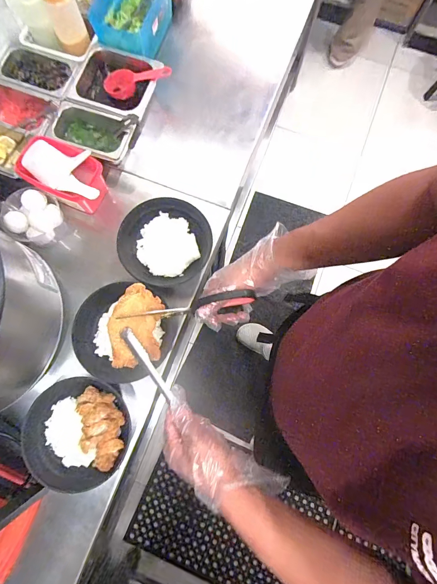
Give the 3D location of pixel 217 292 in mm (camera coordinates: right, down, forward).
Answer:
(-2, 0, 463)

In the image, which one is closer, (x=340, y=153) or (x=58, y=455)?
(x=58, y=455)

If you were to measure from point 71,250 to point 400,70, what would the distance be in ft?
7.498

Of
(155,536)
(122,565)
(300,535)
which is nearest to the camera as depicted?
(300,535)

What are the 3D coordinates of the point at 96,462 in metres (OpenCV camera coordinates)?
(-0.209, 0.290, 0.547)

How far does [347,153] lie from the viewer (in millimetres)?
2226

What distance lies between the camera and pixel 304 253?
452 millimetres

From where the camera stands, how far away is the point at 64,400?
591mm

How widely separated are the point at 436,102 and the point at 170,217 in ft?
6.632

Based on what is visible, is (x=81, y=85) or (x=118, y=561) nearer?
(x=81, y=85)

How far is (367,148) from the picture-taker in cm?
209.3

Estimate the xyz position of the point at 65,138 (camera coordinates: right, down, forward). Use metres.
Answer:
(-0.354, -0.355, 0.741)

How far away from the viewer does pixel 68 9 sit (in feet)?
2.267

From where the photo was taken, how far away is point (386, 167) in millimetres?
2127

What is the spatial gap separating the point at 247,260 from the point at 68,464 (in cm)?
47.9

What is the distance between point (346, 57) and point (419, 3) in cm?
61.1

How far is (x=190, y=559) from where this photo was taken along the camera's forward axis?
1.285 metres

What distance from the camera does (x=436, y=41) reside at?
1868mm

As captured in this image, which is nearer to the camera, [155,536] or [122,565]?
[122,565]

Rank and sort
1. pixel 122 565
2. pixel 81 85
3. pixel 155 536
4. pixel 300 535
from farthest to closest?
pixel 155 536, pixel 122 565, pixel 81 85, pixel 300 535

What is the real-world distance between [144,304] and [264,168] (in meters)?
2.087

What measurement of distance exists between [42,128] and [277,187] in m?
2.013

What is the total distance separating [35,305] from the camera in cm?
61.4
